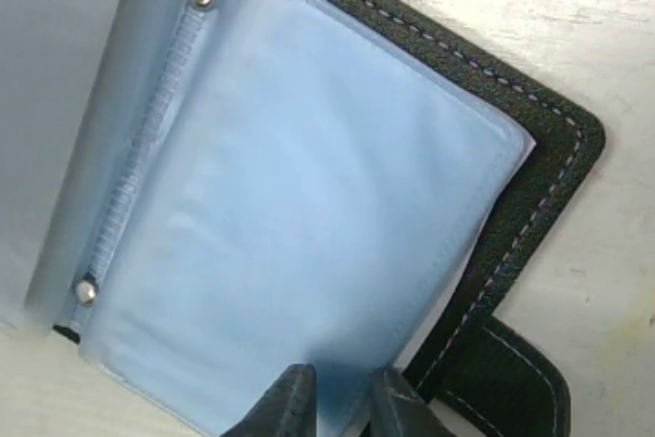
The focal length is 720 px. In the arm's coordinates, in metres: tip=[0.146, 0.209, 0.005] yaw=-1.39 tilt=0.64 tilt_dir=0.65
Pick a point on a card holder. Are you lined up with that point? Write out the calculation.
Card holder: at (260, 183)
Going straight down, the gripper lands at: (342, 380)
Offset right in the image ≈ -0.015 m
Offset up in the image ≈ 0.041 m
Image right, in the arm's axes = (cos(yaw), sin(yaw)) = (cos(-1.39), sin(-1.39)) = (0.180, -0.984)
Image up, in the arm's axes = (-sin(yaw), cos(yaw)) = (0.984, 0.180)
Move = offset right × image right + offset up × image up = -0.015 × (0.180, -0.984) + 0.041 × (0.984, 0.180) = (0.038, 0.022) m
Target = tip + move = (0.146, 0.209) + (0.038, 0.022) = (0.184, 0.231) m
Length of the move = √(0.038² + 0.022²) = 0.044 m
Lined up (within 0.02 m)? 0.044 ≥ 0.02, so no
